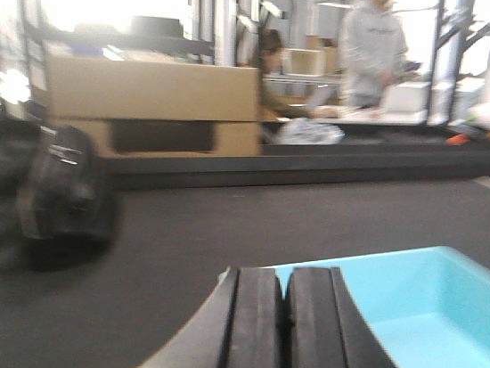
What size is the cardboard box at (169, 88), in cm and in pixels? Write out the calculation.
Real size ≈ 46.8 cm
Edges: (48, 86), (258, 91)
Apparent size = √((258 − 48)² + (91 − 86)²) = 210 px
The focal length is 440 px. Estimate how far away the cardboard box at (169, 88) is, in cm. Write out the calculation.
Depth = focal length × real size / apparent size = 440 × 46.8 / 210 = 98.1 cm
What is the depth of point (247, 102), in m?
1.11
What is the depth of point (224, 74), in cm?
107.3
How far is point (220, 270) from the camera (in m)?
0.70
